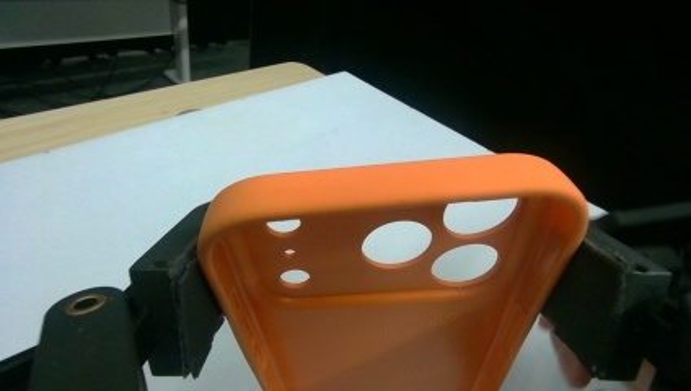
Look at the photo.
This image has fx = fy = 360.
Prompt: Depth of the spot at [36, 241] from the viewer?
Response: 227 mm.

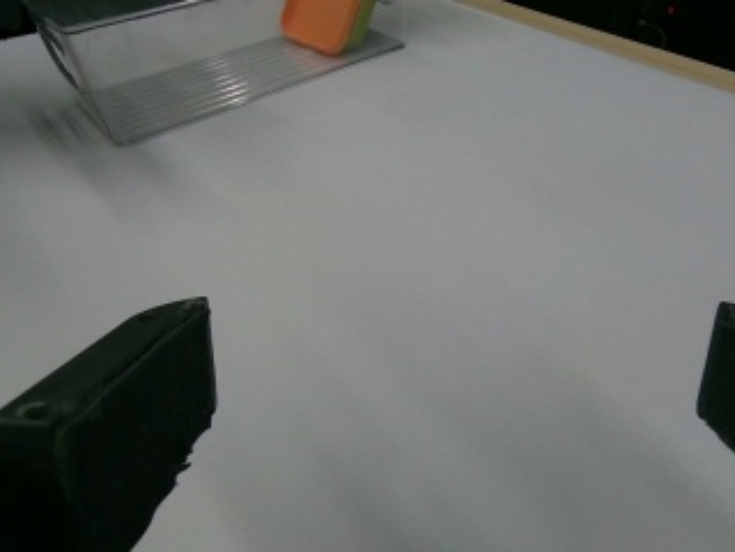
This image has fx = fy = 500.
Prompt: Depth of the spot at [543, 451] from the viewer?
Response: 172 mm.

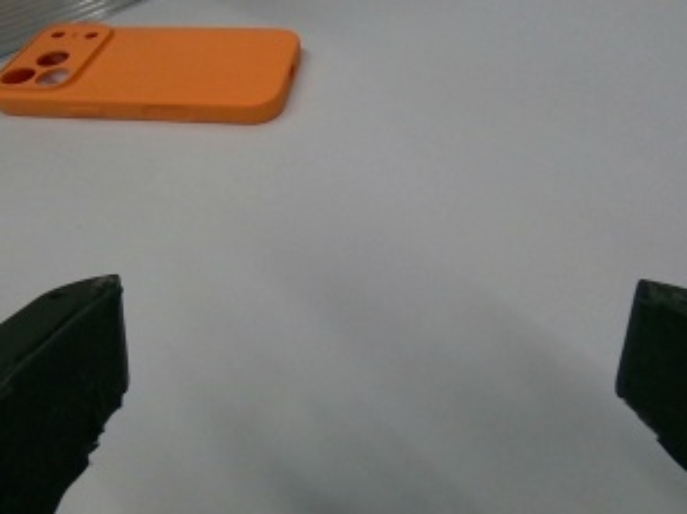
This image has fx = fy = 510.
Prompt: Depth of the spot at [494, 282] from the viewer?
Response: 175 mm.

